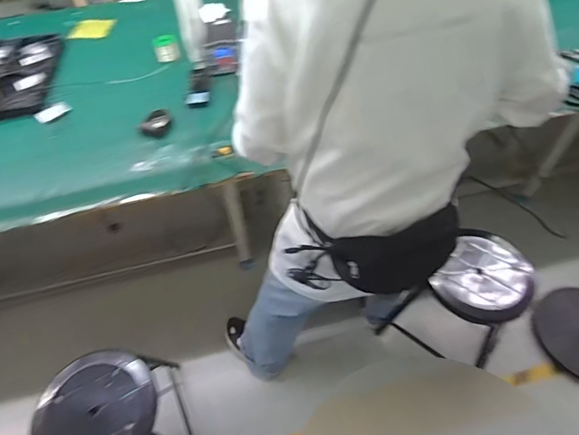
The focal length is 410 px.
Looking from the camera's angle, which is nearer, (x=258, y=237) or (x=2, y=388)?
(x=258, y=237)

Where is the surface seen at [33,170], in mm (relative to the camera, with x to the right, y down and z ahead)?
(-743, -138, 1162)

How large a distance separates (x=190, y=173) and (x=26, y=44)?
3.342 ft

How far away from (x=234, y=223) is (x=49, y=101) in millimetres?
744

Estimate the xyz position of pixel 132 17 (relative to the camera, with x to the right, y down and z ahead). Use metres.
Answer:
(-0.649, -0.826, 1.636)

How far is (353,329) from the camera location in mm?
1710

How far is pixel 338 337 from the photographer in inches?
68.56

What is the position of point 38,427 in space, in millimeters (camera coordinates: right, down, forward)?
(-618, 513, 1016)

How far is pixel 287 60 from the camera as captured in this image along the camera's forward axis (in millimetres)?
597

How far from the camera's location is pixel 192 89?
4.254 feet

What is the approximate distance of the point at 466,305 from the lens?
118.6 cm

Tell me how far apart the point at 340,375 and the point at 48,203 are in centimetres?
133.0

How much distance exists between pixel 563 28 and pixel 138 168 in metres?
2.470

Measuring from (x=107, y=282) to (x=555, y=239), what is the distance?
7.288 feet

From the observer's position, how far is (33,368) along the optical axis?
75.20 inches

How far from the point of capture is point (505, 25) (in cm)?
61.3

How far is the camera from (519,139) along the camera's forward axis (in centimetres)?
162.1

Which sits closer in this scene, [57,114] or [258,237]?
[57,114]

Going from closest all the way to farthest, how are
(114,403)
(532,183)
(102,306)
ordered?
1. (114,403)
2. (532,183)
3. (102,306)

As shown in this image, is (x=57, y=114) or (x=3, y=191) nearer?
(x=3, y=191)

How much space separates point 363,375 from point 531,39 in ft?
4.709

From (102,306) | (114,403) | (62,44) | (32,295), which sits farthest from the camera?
(102,306)

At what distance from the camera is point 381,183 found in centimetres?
72.9
